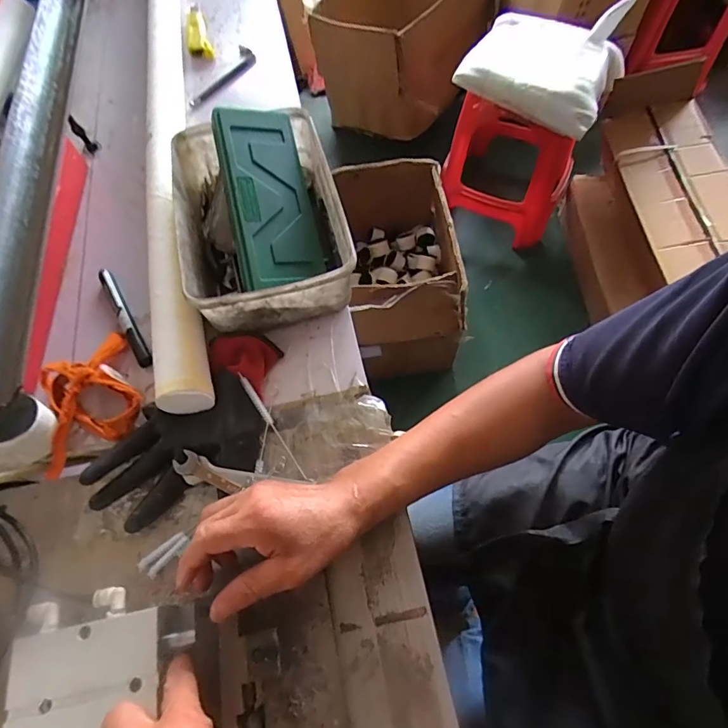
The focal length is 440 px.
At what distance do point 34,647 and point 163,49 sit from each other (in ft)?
2.54

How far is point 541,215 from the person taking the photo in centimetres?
143.2

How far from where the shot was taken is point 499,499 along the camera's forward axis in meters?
0.53

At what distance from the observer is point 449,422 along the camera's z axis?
16.04 inches

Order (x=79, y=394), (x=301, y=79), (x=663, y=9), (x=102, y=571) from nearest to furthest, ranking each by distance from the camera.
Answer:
(x=102, y=571) < (x=79, y=394) < (x=663, y=9) < (x=301, y=79)

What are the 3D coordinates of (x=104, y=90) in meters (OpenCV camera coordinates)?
(-0.415, -0.438, 0.710)

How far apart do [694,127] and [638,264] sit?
438 mm

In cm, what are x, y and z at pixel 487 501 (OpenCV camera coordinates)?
(14.9, 16.7, 53.6)

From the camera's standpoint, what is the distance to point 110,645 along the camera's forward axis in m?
0.33

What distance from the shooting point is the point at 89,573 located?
395 millimetres

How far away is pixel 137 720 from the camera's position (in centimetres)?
27.8

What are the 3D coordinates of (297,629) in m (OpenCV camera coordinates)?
(-0.054, 0.218, 0.364)

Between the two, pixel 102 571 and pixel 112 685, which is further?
pixel 102 571

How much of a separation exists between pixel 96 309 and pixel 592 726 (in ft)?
2.32

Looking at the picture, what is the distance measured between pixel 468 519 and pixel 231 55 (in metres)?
0.81

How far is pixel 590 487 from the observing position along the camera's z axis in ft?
1.74

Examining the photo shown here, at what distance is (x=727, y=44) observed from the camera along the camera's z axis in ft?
5.69

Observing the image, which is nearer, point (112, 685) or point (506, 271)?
point (112, 685)

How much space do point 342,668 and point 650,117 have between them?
1.65m

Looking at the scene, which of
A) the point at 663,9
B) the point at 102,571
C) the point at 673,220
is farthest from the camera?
the point at 663,9

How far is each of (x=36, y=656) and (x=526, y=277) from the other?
1480mm

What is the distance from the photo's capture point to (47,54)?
2.008 feet

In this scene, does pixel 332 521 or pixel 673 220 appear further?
pixel 673 220
